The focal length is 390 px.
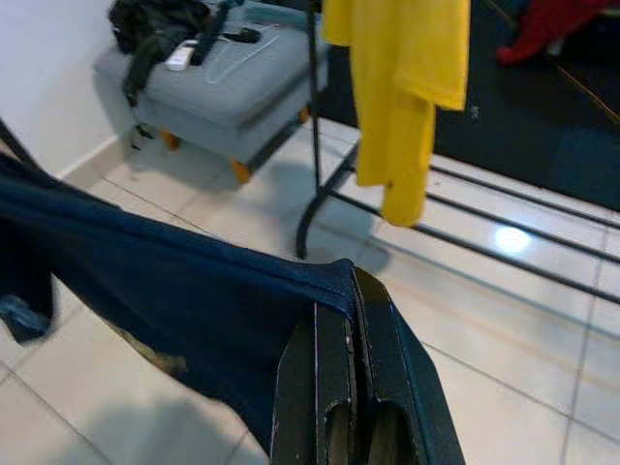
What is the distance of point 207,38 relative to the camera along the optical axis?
101.5 centimetres

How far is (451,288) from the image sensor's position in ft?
3.02

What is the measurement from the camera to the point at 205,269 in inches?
3.67

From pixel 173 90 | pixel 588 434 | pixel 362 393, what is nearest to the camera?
pixel 362 393

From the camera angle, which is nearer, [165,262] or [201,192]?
[165,262]

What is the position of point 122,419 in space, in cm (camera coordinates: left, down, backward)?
(39.1, 40.3, -80.7)

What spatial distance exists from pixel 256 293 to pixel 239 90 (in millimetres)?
913

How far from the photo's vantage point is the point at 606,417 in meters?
0.74

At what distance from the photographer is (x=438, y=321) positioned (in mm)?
874

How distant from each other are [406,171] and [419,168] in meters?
0.02

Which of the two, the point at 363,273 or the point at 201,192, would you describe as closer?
the point at 363,273

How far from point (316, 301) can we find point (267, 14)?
122.9 cm

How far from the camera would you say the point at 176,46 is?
1.01 m

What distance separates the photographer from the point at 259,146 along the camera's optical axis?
3.500 ft

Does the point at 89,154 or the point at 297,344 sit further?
the point at 89,154

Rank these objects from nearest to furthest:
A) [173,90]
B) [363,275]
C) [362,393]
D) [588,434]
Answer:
[362,393] < [363,275] < [588,434] < [173,90]

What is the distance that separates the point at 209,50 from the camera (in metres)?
1.01

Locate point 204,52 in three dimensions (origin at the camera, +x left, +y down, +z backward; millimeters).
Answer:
(270, -447, -995)

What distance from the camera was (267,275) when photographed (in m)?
0.09

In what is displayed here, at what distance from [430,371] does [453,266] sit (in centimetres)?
94.2

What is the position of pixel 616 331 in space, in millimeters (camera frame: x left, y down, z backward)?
(-660, 226, -835)

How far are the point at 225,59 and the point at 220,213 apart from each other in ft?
1.35

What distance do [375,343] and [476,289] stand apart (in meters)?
0.93
